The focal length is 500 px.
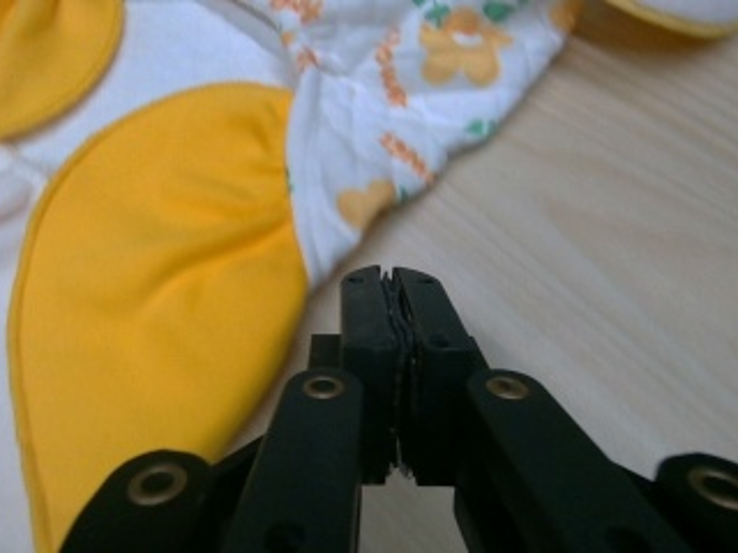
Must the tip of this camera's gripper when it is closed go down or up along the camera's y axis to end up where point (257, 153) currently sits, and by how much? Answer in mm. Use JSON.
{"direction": "up", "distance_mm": 43}

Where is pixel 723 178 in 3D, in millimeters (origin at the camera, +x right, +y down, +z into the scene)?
(105, -29, 154)

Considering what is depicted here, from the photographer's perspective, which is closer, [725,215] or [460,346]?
[460,346]

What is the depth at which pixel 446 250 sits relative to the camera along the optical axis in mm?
141

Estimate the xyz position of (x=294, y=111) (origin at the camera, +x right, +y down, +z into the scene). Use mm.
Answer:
(-22, -49, 147)

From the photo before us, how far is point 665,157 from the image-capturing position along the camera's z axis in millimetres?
156

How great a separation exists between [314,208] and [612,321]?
0.084 m

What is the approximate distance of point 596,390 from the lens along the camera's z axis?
127mm

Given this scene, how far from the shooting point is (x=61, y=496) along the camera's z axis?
111 millimetres

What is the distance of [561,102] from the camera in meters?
0.163

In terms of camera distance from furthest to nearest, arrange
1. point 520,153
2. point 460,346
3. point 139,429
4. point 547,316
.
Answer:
point 520,153, point 547,316, point 139,429, point 460,346

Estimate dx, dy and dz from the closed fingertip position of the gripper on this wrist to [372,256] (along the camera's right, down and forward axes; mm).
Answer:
(-2, -12, 27)

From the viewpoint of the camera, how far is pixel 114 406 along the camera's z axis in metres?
0.119

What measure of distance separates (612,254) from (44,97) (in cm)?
17.9

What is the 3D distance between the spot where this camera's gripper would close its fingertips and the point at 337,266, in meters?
0.027

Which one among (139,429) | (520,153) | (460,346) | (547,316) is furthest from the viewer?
(520,153)

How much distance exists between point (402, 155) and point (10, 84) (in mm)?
128

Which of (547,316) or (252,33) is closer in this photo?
(547,316)

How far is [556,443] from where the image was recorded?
58 mm

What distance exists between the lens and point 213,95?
6.10 inches

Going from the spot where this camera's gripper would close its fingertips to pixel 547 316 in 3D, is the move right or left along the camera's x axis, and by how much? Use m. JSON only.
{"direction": "right", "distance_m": 0.044}

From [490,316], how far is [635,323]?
38mm

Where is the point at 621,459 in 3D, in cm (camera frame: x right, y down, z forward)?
(5.9, 4.3, 12.1)

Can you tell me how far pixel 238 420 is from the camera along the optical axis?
11.2 cm

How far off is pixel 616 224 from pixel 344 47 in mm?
100

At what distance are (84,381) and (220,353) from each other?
3.5cm

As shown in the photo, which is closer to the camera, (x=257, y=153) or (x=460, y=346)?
(x=460, y=346)
